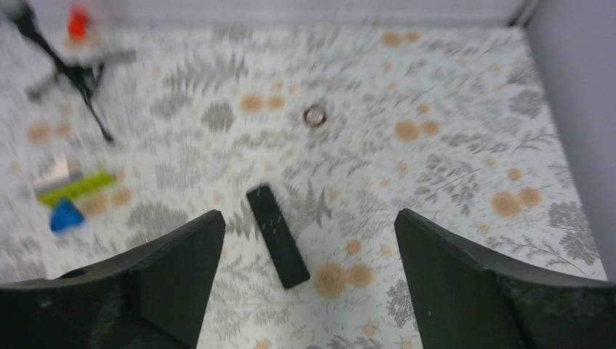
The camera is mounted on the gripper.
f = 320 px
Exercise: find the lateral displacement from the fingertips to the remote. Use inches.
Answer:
1.3 left
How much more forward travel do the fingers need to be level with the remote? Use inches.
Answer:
4.4
